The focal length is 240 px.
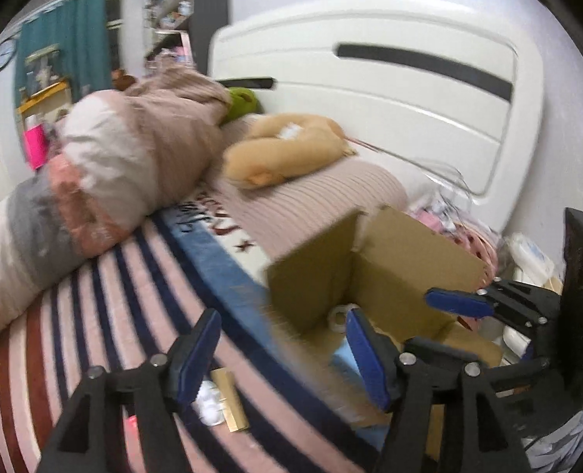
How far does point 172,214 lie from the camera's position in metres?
0.562

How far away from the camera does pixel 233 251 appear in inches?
17.82

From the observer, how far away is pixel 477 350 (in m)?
0.161

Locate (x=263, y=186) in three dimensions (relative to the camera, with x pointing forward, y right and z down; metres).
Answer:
(0.462, -0.056, -0.100)

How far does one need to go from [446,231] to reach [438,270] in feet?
0.997

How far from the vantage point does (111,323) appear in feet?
1.021

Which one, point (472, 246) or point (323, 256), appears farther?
point (472, 246)

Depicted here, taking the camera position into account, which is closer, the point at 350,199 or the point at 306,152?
the point at 350,199

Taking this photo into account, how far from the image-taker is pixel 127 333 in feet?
0.986

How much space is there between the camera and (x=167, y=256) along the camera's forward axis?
1.459 feet

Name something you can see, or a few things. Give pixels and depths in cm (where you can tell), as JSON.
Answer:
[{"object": "striped bed", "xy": [101, 298], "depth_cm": 35.0}, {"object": "cardboard box", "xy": [413, 270], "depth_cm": 23.9}, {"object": "tape roll", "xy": [340, 315]}, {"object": "gold box", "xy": [230, 399], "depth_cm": 23.1}]

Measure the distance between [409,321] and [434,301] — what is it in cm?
11.5

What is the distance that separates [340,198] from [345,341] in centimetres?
23.9

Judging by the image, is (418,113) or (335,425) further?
(418,113)

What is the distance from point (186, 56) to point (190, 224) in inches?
64.78

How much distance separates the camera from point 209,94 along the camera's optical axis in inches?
20.81

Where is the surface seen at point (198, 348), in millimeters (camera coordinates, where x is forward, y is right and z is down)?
(85, -38, 46)

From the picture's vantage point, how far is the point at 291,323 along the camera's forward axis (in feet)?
0.892
